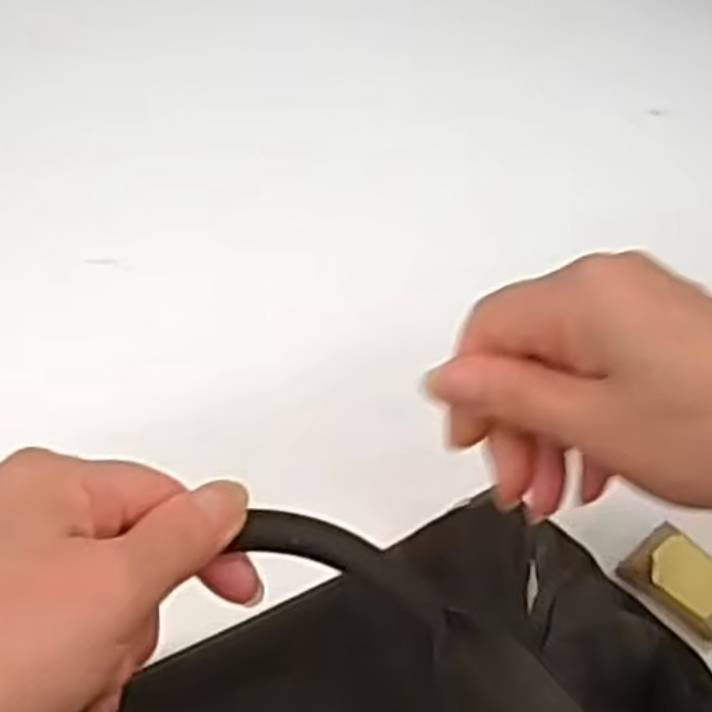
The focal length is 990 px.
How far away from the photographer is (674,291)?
0.268 meters

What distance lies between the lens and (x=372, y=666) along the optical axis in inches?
12.96

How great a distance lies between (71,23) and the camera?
81.7 centimetres

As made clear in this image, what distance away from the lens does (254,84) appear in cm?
81.2

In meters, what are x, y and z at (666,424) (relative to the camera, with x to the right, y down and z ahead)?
(0.082, 0.018, 0.252)

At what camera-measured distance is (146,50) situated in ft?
2.717

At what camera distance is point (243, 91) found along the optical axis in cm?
80.7

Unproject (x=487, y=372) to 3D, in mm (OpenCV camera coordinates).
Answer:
(40, 5, 292)

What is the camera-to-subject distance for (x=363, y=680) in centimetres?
32.7

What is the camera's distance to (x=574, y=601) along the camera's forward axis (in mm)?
289

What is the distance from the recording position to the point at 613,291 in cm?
26.4
